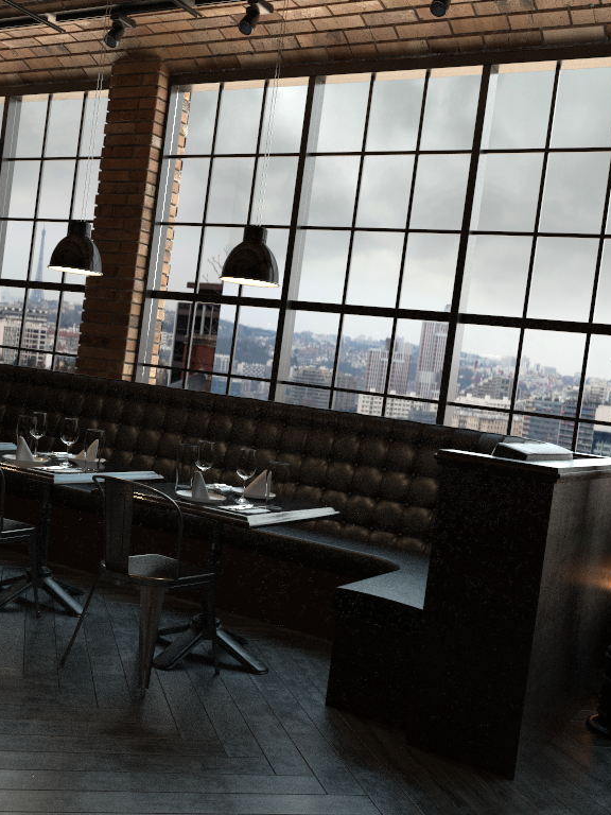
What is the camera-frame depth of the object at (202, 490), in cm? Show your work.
Opposite edges: (193, 472), (223, 502)
Physical size across the line of sight ≈ 19.2 cm
Size in pixels = √((223 - 193)² + (502 - 472)²) = 42 px
Focal length ≈ 940 px
Depth = focal length · physical size / size in pixels = 940 · 19.2 / 42 = 429.7 cm
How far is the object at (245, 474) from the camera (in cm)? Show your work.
Opposite edges: (248, 447), (242, 503)
Physical size across the line of sight ≈ 26.6 cm
Size in pixels = √((248 - 242)² + (503 - 447)²) = 56 px
Depth = focal length · physical size / size in pixels = 940 · 26.6 / 56 = 446.5 cm
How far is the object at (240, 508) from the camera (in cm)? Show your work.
Opposite edges: (217, 507), (270, 510)
Physical size across the line of sight ≈ 23.8 cm
Size in pixels = √((270 - 217)² + (510 - 507)²) = 53 px
Depth = focal length · physical size / size in pixels = 940 · 23.8 / 53 = 422.1 cm
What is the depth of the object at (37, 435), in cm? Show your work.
Opposite edges: (40, 411), (35, 457)
Physical size across the line of sight ≈ 25.5 cm
Size in pixels = √((40 - 35)² + (457 - 411)²) = 46 px
Depth = focal length · physical size / size in pixels = 940 · 25.5 / 46 = 521.1 cm
